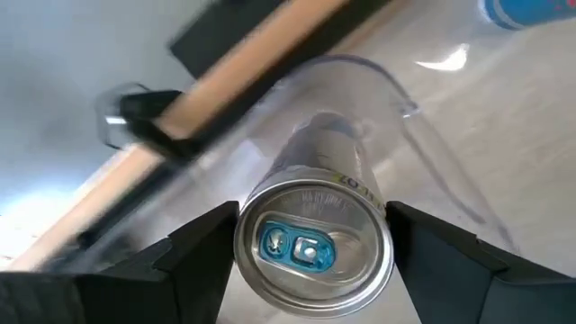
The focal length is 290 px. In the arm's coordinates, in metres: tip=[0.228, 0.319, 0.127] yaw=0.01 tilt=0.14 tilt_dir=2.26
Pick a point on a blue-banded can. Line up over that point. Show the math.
Blue-banded can: pixel (315, 252)
Spot straight below the gripper: (317, 215)
Offset right in the picture ~ 0.000 m
Offset up in the picture ~ -0.003 m
Picture right, in the arm's axes = (cos(yaw), sin(yaw)) = (cos(0.01), sin(0.01)) = (1.000, 0.010)
Picture up, in the arm's axes = (-sin(yaw), cos(yaw)) = (-0.010, 1.000)
Move = offset right * picture right + offset up * picture up = 0.000 * (1.000, 0.010) + (-0.003) * (-0.010, 1.000) = (0.000, -0.003) m
New position = tip + move = (0.228, 0.319) + (0.000, -0.003) = (0.228, 0.316) m
Length of the move = sqrt(0.000**2 + (-0.003)**2) = 0.003 m
Lined up before moving (within 0.02 m)? 0.003 < 0.02, so yes
